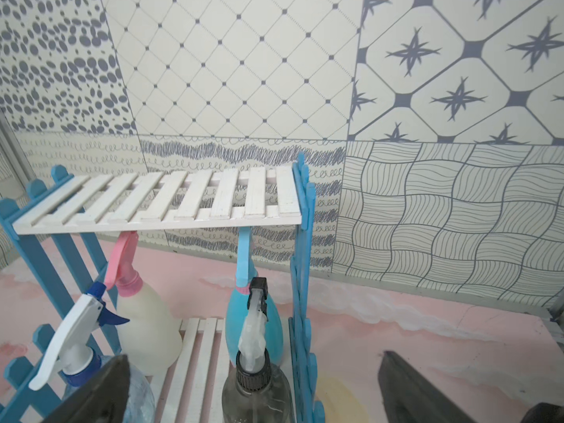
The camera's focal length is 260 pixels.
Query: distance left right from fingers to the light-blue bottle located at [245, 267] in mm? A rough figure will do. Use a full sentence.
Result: The left-right offset of the light-blue bottle located at [245, 267] with respect to the end effector is 9 mm to the left.
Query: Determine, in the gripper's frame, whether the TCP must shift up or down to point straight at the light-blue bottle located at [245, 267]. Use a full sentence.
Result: For pointing at the light-blue bottle located at [245, 267], the required vertical shift in the gripper frame is down.
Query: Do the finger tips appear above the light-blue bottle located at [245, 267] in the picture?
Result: No.
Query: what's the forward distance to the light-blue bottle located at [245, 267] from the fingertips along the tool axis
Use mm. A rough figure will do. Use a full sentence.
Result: The approach depth from the fingertips to the light-blue bottle located at [245, 267] is about 180 mm.
